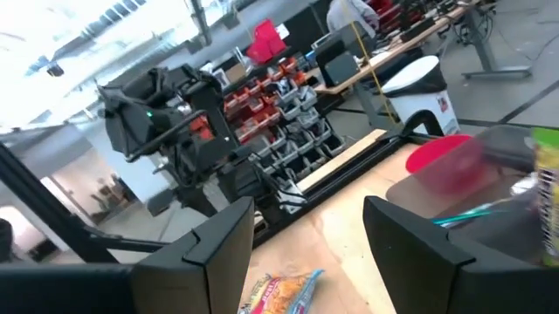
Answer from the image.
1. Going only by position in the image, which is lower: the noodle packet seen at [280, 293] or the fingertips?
the noodle packet seen at [280, 293]
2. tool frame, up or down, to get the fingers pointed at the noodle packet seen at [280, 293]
down
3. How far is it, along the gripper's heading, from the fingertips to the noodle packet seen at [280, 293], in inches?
9 in
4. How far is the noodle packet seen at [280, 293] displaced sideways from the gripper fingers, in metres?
left 0.01 m
